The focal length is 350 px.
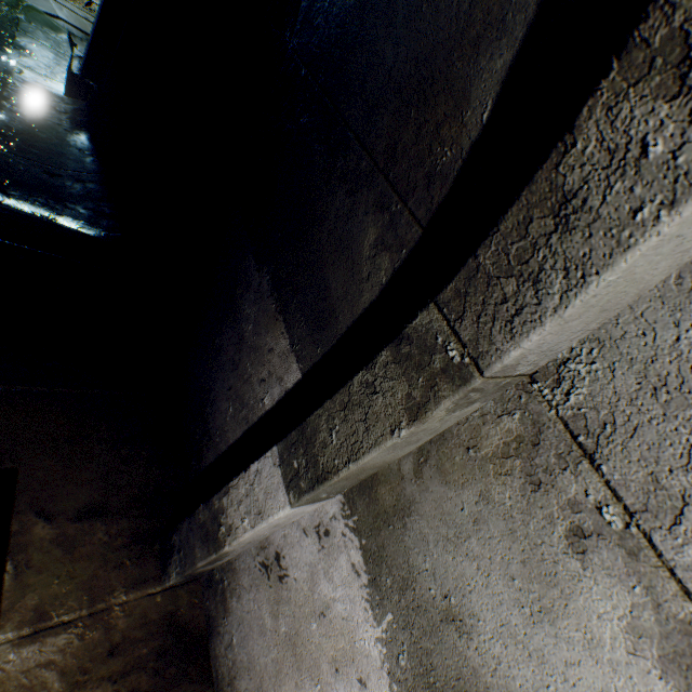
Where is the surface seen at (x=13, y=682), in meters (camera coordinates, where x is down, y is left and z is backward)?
(1.40, 1.38, -1.44)

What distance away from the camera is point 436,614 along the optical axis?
111 cm

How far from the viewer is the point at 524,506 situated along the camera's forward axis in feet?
3.13

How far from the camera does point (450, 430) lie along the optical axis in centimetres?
114

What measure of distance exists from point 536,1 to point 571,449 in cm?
113

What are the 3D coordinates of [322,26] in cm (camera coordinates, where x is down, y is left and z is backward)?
(-172, 12, -186)

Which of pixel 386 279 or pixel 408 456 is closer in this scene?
pixel 408 456

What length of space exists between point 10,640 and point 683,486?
249cm

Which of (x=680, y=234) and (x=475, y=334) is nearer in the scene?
(x=680, y=234)

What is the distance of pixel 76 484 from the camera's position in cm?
197

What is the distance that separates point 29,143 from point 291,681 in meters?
6.25

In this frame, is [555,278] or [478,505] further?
[478,505]

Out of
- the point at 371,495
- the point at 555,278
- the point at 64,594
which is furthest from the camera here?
the point at 64,594

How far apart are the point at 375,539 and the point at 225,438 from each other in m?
1.24

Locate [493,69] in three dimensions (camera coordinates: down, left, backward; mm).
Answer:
(-802, -429, -1005)

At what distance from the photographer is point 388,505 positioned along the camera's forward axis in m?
1.29

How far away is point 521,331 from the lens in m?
0.76

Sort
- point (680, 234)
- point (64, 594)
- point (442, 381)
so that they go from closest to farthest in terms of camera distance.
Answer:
point (680, 234) → point (442, 381) → point (64, 594)

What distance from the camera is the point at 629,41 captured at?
542mm

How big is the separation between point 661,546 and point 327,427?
0.92 metres

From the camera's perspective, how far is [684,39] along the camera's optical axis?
0.49 meters

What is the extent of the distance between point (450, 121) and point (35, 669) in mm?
2760

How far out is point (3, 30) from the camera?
568 centimetres
